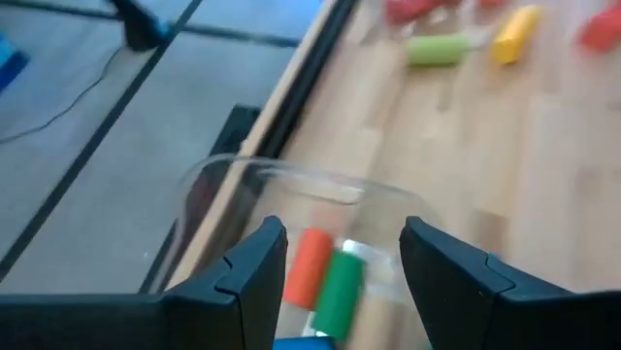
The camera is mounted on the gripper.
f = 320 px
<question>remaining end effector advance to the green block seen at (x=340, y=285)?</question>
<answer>~10 centimeters.</answer>
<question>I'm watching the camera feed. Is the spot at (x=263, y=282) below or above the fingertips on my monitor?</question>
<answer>Below.</answer>
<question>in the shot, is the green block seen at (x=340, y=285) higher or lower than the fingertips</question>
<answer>Lower.</answer>
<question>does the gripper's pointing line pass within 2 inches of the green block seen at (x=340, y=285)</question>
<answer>No.</answer>
